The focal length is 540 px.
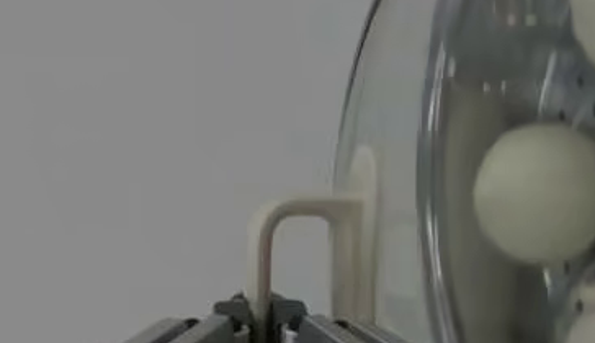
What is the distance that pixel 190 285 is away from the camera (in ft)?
1.70

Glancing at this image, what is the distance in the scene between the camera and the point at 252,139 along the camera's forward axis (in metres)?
0.53

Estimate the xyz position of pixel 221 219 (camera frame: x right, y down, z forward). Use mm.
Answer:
(-76, 47, 522)

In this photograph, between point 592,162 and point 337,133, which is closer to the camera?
point 592,162

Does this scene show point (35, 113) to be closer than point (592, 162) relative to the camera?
No

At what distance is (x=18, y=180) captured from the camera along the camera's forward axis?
1.643ft

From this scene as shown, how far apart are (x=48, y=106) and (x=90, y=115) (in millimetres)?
42

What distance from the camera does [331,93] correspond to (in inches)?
20.88

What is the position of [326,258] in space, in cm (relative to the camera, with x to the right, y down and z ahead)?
(2.6, 8.6, 53.3)

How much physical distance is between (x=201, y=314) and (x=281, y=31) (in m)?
0.29

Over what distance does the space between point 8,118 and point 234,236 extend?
25.0cm

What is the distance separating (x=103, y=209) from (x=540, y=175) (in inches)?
15.32

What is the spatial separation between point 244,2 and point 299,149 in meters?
0.15

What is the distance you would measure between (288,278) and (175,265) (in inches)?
4.40

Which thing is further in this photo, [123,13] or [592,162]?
[123,13]

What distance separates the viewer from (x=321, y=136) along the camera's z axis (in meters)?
0.53

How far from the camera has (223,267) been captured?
0.52 metres

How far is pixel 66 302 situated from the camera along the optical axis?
0.51 m

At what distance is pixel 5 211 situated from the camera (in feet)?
1.64

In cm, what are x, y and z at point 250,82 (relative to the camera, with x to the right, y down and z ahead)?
(-4.7, -8.7, 52.4)

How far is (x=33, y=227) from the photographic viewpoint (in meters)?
0.51
